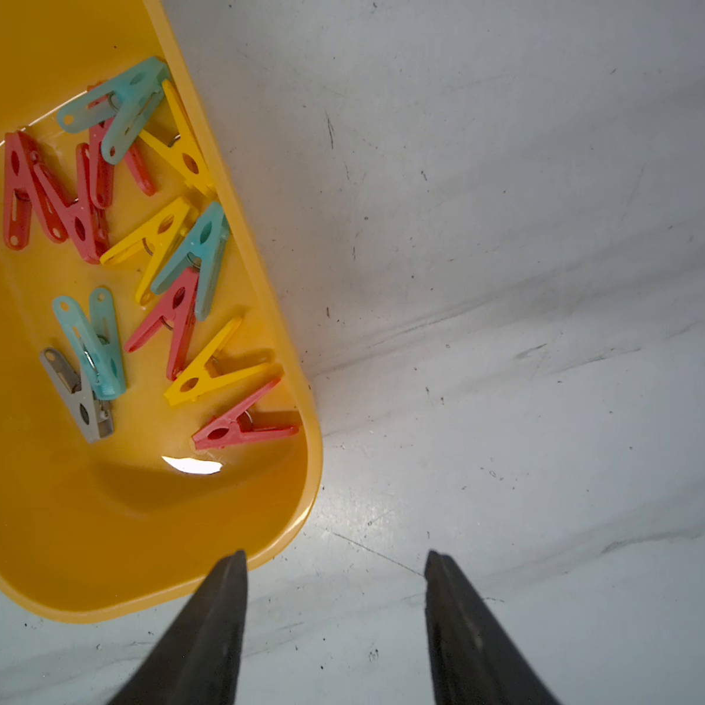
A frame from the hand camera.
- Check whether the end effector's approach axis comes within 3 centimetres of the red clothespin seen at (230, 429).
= no
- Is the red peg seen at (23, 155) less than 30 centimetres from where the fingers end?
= yes
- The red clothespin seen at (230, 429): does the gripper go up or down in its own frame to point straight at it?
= down
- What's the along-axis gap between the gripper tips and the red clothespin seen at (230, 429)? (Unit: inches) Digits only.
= 4.2
